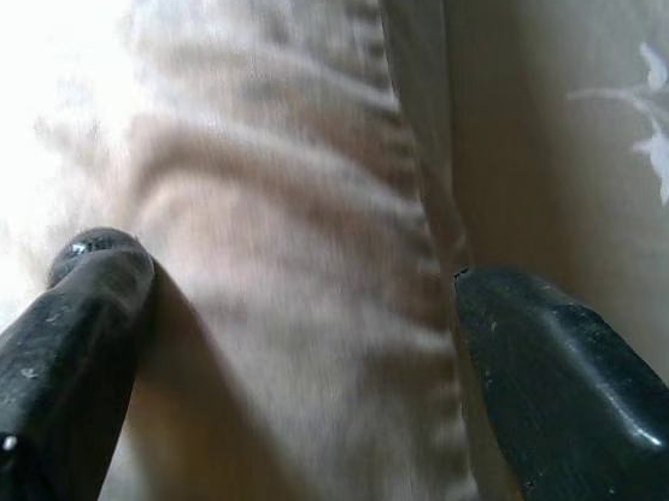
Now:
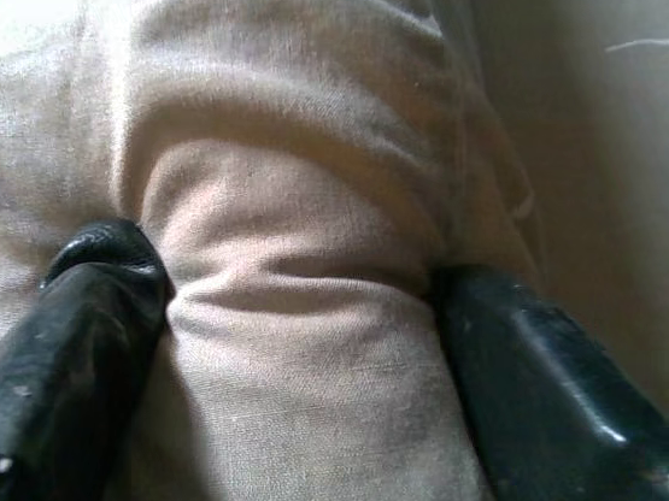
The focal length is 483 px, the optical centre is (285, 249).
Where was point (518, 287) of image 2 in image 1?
on the gripper
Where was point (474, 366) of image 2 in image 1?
on the gripper
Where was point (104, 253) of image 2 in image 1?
moved
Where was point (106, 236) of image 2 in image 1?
moved
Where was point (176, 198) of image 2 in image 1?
moved
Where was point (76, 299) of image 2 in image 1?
on the gripper
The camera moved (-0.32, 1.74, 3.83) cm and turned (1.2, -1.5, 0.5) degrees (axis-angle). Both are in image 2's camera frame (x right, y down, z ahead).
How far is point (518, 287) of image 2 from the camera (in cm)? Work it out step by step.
Match in image 1: it moves with the camera, so can't triangulate
Depth ≈ 7.9 cm
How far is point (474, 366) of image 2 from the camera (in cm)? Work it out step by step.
Match in image 1: it moves with the camera, so can't triangulate
Depth ≈ 7.9 cm
